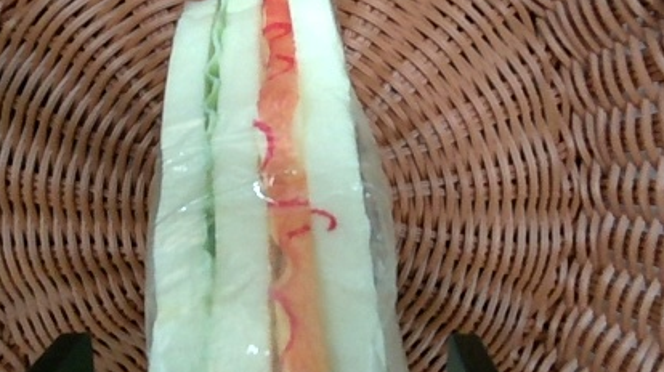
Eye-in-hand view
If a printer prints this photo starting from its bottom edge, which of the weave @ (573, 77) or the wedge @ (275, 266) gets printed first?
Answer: The wedge
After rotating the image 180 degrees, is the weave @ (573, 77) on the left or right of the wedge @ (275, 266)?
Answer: Left
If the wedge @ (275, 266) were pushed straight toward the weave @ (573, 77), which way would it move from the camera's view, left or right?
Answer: Right
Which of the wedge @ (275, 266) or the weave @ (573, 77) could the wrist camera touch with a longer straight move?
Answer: The weave
